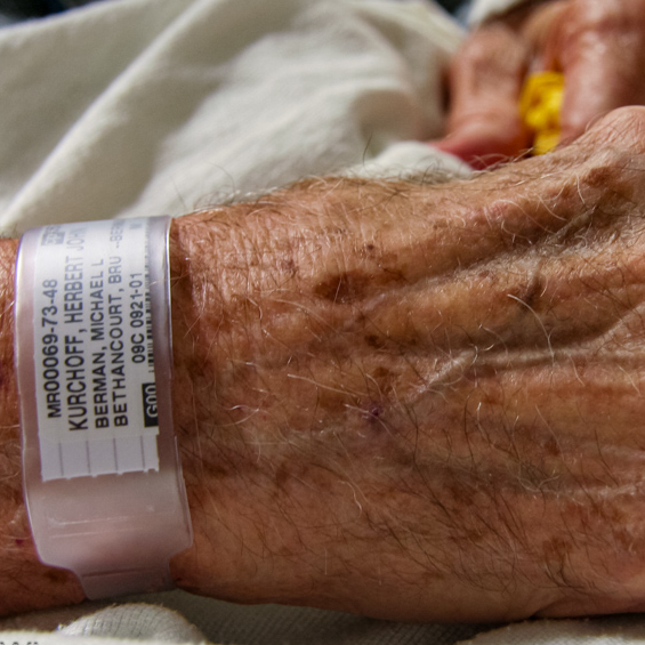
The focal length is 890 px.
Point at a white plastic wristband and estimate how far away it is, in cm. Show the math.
Location: (101, 402)
Edges: (87, 224), (114, 594)
Apparent span = √((114 - 87)² + (594 - 224)²) = 371 px
Physical span ≈ 6.3 cm
Depth = focal length · physical span / apparent span = 890 · 6.3 / 371 = 15.1 cm
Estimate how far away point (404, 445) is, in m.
0.158
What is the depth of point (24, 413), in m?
0.149
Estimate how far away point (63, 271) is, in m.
0.156
